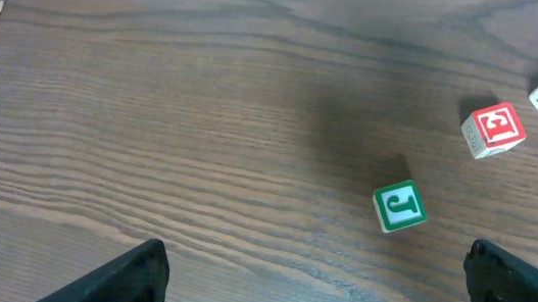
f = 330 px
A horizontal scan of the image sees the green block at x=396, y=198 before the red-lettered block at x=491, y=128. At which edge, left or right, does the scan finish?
right

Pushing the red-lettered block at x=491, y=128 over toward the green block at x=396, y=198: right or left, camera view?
left

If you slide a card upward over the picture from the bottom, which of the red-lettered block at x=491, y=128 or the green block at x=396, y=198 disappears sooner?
the green block

